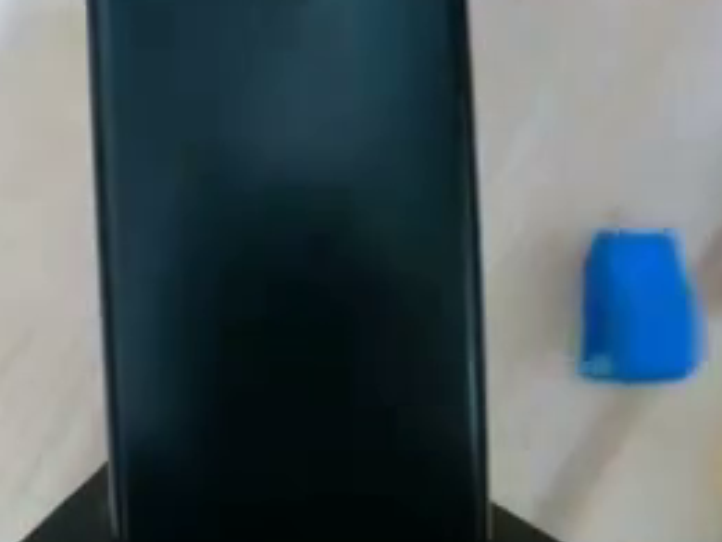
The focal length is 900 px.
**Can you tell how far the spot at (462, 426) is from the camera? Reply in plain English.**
The spot at (462, 426) lies at roughly 78 millimeters from the camera.

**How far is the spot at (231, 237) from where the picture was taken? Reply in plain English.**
The estimated depth of the spot at (231, 237) from the camera is 75 millimeters.

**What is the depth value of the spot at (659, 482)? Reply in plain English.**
The depth of the spot at (659, 482) is 261 millimeters.

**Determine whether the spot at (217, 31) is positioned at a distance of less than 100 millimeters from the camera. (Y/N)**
Y

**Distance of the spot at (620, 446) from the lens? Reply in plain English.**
The distance between the lens and the spot at (620, 446) is 258 millimeters.

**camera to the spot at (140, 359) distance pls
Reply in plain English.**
The spot at (140, 359) has a depth from the camera of 73 millimeters.

